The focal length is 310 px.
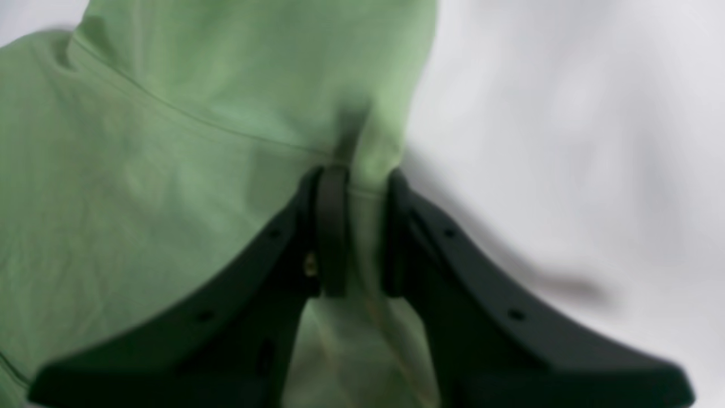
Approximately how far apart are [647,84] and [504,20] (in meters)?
0.050

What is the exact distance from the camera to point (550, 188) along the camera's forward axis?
0.106m

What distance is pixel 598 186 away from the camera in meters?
0.102

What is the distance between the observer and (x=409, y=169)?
11.3cm

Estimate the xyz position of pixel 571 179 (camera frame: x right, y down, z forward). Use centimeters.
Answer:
(7.0, -0.8, 10.4)

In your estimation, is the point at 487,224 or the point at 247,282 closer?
the point at 247,282

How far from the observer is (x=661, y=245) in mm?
97

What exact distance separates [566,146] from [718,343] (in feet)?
0.248

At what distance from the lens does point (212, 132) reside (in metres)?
0.131

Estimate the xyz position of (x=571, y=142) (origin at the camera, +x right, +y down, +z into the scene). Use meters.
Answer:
(0.070, -0.021, 0.104)

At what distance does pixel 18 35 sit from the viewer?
0.173m

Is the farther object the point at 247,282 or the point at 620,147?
the point at 620,147

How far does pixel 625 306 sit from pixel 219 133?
162 millimetres

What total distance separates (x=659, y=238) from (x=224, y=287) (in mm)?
128

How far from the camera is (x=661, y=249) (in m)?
0.097

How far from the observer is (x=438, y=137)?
115 mm

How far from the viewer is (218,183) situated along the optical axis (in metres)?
0.131

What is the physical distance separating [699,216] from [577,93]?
5.3cm

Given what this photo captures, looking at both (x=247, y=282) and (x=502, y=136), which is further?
(x=502, y=136)

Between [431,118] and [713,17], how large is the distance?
90 millimetres

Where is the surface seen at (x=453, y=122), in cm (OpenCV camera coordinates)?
(3.3, -3.0, 11.4)
